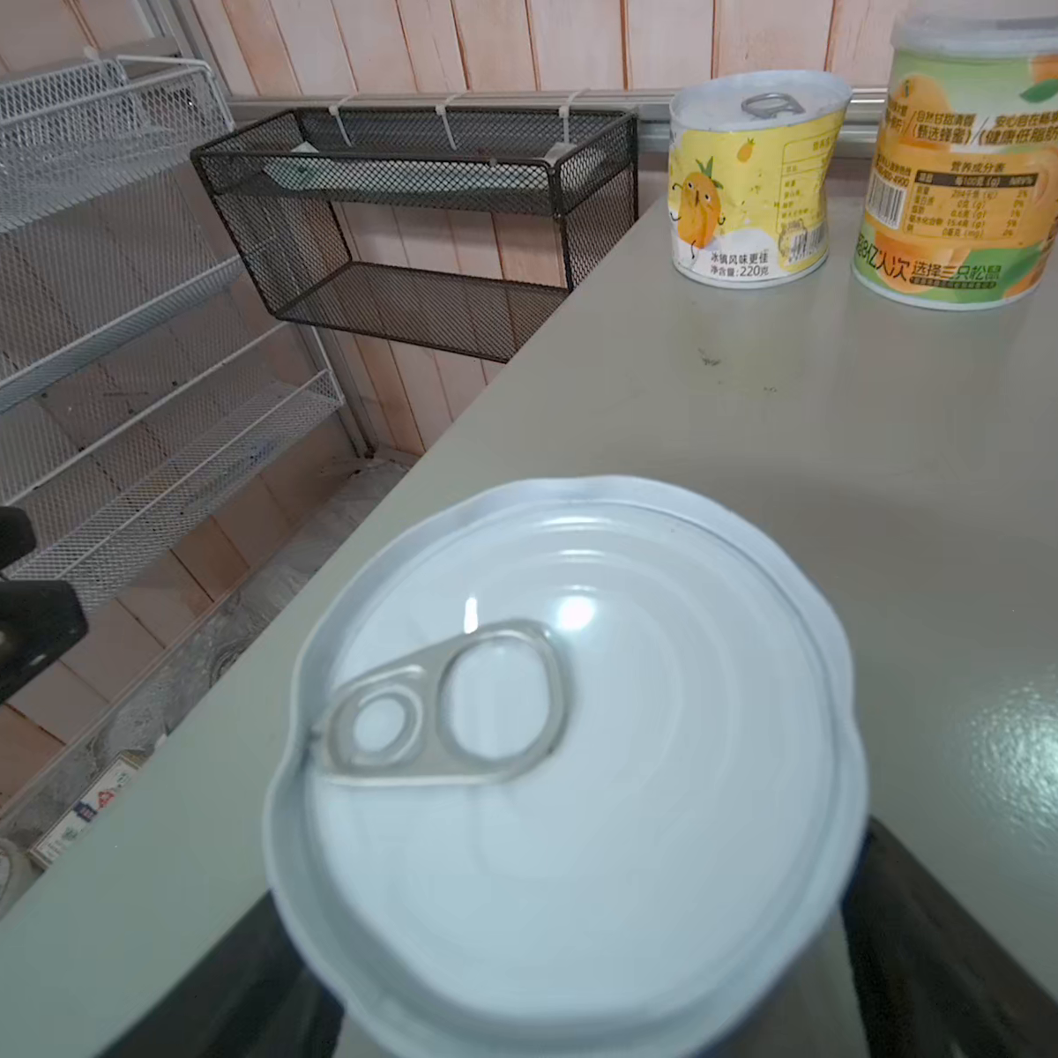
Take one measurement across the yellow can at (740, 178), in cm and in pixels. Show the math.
Real span ≈ 6.6 cm
Edge pixels: (670, 177), (824, 180)
Apparent span = √((824 − 670)² + (180 − 177)²) = 154 px
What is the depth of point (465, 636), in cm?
9.1
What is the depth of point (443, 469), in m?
0.21
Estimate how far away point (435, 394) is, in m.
0.74
